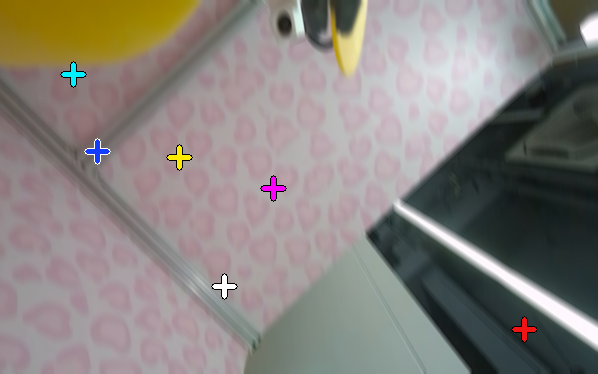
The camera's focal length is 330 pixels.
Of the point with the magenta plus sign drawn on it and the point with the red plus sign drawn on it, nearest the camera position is the point with the magenta plus sign drawn on it.
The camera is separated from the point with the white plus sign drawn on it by 85.2 centimeters.
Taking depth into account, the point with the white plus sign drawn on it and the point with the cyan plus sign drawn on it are 54.6 centimeters apart.
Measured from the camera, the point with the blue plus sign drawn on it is 77.8 centimeters away.
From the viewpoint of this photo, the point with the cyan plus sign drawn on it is 77.9 centimeters away.
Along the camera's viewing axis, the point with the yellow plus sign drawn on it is 81.0 centimeters out.
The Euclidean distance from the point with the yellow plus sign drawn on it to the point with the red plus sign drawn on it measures 256.5 centimeters.
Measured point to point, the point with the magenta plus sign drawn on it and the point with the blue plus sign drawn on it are 38.1 centimeters apart.
